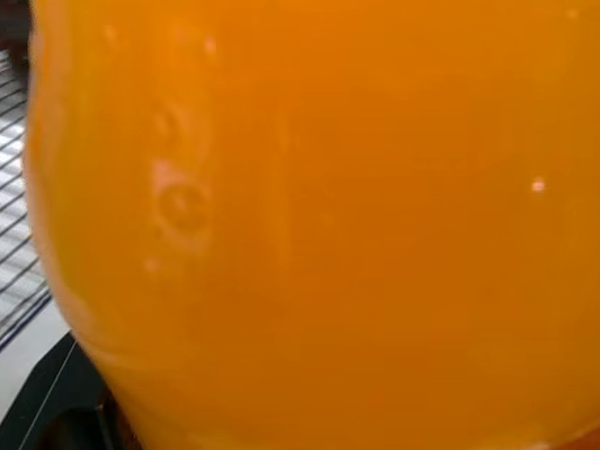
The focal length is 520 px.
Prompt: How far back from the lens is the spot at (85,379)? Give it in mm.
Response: 63 mm.

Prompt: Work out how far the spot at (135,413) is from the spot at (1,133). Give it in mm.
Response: 274 mm.

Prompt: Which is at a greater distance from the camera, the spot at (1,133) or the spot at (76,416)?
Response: The spot at (1,133).

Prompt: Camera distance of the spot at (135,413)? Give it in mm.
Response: 61 mm.

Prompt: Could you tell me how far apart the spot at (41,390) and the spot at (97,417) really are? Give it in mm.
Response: 9 mm.

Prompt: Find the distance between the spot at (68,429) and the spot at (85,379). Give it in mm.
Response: 6 mm.

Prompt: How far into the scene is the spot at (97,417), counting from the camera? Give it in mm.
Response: 61 mm.

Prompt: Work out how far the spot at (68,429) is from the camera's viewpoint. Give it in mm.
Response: 61 mm.

